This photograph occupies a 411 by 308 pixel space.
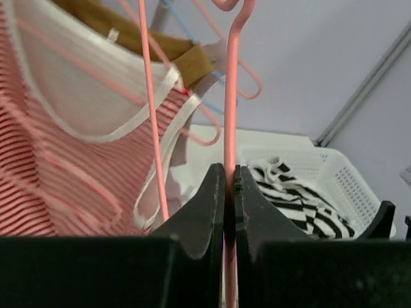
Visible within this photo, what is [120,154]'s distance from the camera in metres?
0.466

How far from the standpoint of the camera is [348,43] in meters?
0.898

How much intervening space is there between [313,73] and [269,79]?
0.424ft

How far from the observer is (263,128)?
1.068 meters

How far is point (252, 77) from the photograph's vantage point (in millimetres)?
884

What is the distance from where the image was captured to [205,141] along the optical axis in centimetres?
89.1

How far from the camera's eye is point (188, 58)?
46.6 centimetres

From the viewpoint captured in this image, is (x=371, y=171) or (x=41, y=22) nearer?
(x=41, y=22)

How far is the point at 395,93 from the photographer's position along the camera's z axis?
954 millimetres

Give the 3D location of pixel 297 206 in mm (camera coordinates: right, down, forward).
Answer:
(199, 113, 778)

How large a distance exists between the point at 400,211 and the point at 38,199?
0.852m

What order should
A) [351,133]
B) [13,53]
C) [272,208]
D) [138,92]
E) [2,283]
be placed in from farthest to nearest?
[351,133]
[13,53]
[138,92]
[272,208]
[2,283]

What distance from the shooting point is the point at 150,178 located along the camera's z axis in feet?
1.479

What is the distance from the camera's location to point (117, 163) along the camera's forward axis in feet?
1.550

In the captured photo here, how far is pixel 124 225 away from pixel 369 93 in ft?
2.781

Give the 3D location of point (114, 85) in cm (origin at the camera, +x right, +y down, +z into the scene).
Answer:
(-10.7, -8.2, 43.6)

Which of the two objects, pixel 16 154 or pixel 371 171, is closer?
pixel 16 154

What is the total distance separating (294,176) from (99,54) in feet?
1.874

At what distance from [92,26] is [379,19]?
72.2 centimetres

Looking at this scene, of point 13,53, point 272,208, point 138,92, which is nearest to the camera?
point 272,208

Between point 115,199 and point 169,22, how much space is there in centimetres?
40.5

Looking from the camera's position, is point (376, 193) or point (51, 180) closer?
point (51, 180)

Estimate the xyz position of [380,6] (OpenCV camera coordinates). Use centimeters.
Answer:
(42.9, -36.2, 83.1)
